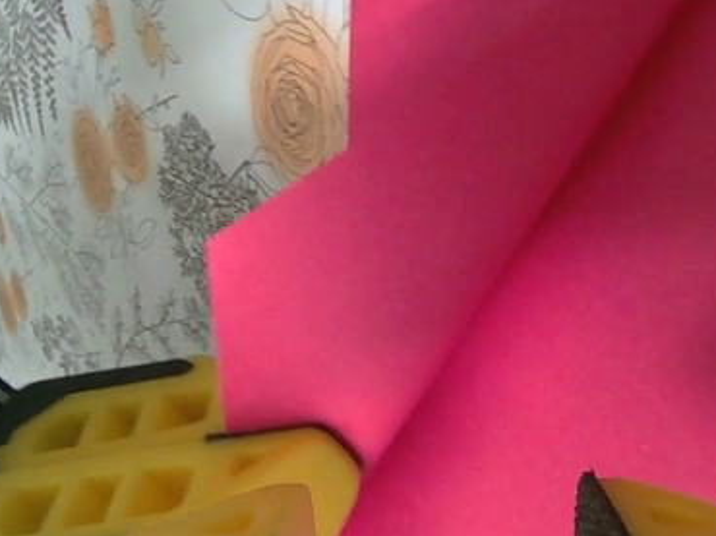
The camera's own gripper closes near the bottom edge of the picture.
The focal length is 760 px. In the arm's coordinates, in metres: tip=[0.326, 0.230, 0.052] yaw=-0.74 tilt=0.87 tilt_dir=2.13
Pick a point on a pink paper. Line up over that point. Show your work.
Pink paper: at (519, 295)
Going straight down, the gripper lands at: (625, 420)
Offset right in the picture ≈ -0.018 m
Offset up in the picture ≈ 0.017 m
Picture right, in the arm's axes = (cos(yaw), sin(yaw)) = (cos(-0.74), sin(-0.74)) = (0.738, -0.674)
Picture up, in the arm's axes = (-sin(yaw), cos(yaw)) = (0.674, 0.738)
Move = offset right · picture right + offset up · picture up = -0.018 · (0.738, -0.674) + 0.017 · (0.674, 0.738) = (-0.002, 0.025) m
New position = tip + move = (0.326, 0.230) + (-0.002, 0.025) = (0.324, 0.255) m
Distance to move = √((-0.002)² + 0.025²) = 0.025 m
Lined up to begin with (within 0.02 m)? 0.025 ≥ 0.02, so no
